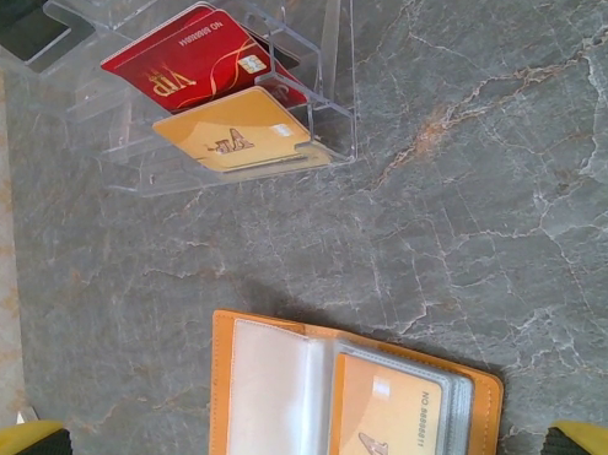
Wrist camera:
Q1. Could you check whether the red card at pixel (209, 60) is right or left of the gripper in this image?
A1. Left

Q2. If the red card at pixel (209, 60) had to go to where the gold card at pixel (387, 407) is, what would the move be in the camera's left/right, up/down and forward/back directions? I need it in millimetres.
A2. Right: 78 millimetres, then down: 151 millimetres, then forward: 6 millimetres

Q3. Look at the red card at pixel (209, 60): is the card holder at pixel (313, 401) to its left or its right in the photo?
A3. Right

